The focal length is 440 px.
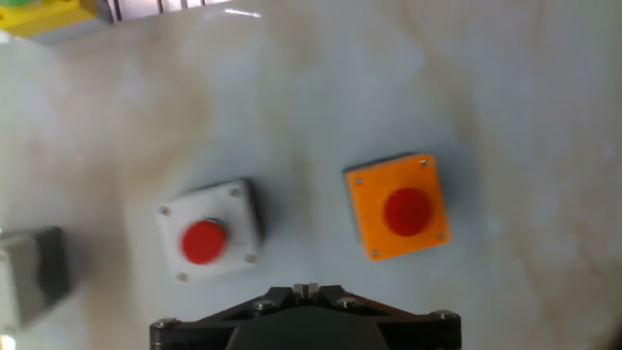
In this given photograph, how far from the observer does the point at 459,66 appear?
413mm

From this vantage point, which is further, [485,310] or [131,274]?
[485,310]

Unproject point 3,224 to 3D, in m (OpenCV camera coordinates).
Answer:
(-0.272, 0.046, 0.386)

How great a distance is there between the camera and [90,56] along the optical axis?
0.39 meters

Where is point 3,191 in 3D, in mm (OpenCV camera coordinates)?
(-272, 17, 385)

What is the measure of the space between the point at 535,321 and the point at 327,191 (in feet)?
0.78

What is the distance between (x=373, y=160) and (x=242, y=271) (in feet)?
0.52

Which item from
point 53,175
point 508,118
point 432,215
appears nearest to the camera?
point 432,215

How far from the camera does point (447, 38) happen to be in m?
0.41

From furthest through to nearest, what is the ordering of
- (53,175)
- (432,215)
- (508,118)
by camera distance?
(508,118) → (53,175) → (432,215)

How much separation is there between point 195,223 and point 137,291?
111mm

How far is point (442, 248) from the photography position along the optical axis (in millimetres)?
417

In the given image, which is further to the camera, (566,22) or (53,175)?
(566,22)

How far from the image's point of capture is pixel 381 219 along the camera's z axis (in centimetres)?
34.6

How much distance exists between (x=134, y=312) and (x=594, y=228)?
1.444 feet

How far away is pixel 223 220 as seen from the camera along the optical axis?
35.4 cm

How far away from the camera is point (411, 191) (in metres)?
0.34

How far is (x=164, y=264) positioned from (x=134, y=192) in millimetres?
71

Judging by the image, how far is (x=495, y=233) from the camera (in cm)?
42.1

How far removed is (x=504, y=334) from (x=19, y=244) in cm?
43.2

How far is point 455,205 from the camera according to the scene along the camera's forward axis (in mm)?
417

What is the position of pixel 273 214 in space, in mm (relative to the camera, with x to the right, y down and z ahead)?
(-37, 40, 404)

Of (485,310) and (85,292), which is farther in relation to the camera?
(485,310)
